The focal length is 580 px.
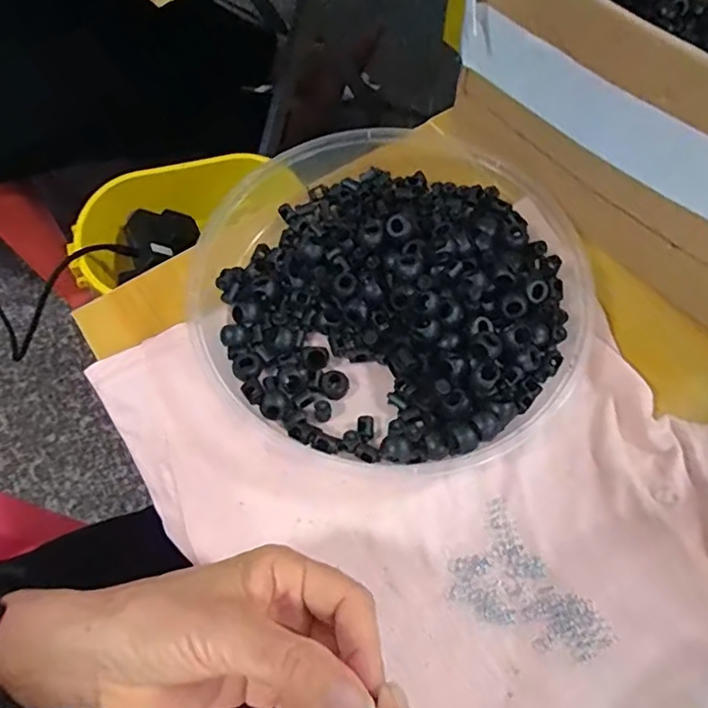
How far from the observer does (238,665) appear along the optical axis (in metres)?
0.208

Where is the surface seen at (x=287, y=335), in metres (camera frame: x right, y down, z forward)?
(-0.040, -0.011, 0.354)

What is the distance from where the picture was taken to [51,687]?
0.776 ft

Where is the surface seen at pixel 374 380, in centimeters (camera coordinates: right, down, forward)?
(1.2, 1.6, 35.6)

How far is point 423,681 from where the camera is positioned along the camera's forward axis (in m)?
0.282

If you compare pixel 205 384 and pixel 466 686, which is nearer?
pixel 466 686

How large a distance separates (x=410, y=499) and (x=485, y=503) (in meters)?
0.042

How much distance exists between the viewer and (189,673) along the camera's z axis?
22.0 centimetres

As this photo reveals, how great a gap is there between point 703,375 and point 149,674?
34.2 centimetres

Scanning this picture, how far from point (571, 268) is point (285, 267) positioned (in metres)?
0.185

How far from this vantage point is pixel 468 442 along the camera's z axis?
311mm

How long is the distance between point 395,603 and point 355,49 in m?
1.079

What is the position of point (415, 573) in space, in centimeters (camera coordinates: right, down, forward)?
(3.2, 11.6, 30.5)

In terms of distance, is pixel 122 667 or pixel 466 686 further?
pixel 466 686

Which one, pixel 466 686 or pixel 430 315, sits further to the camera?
pixel 430 315

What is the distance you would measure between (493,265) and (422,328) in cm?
6.4

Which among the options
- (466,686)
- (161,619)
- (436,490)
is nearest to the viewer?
(161,619)

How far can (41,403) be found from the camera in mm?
893

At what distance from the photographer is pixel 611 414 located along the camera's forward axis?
338 mm

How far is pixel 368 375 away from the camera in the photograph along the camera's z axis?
358 millimetres

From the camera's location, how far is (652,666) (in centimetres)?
28.5

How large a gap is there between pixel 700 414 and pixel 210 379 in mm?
295

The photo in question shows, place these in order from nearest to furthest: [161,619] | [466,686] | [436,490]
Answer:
[161,619], [466,686], [436,490]
